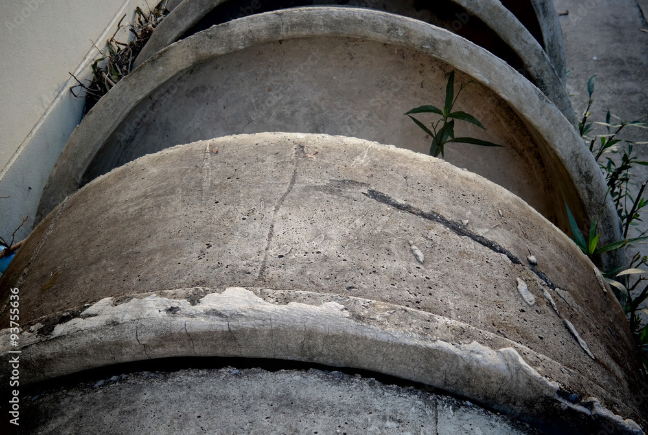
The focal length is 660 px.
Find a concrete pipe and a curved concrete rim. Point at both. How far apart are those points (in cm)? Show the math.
Concrete pipe: at (340, 102), depth ~ 130.9 cm
Curved concrete rim: at (362, 30), depth ~ 121.3 cm
Difference in the image plane ~ 12.1 cm
Depth difference = 130.9 - 121.3 = 9.6 cm
Straight-line distance = sqrt(difference in the image plane**2 + depth difference**2) = sqrt(12.1**2 + 9.6**2) = 15.4 cm
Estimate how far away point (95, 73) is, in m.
1.607
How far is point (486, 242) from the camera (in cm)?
93.7
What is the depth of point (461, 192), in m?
0.993
